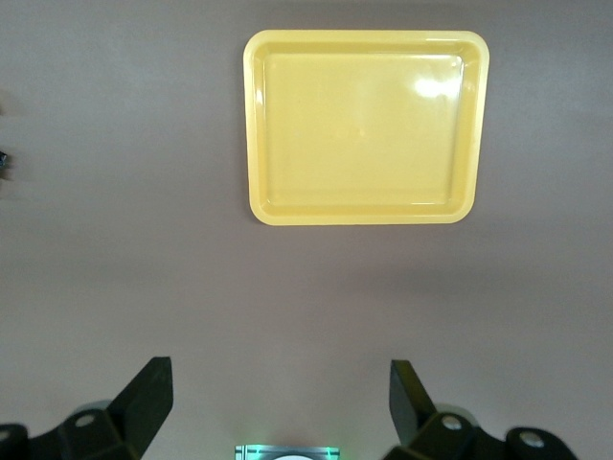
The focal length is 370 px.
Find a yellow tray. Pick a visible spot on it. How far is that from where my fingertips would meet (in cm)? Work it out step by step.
Where the fingertips would meet: pixel (284, 366), depth ≈ 16.4 cm
Yellow tray: pixel (364, 36), depth ≈ 49.0 cm
Forward = object depth − fingertip depth = 49.0 − 16.4 = 32.6 cm
Right of the fingertips ≈ 8.5 cm
Down from the fingertips ≈ -31.9 cm
Total distance = √(forward² + right² + down²) = √(32.6² + 8.5² + (-31.9)²) = 46.4 cm
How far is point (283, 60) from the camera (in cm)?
51.9
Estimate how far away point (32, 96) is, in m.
0.523
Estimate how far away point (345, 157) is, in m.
0.557
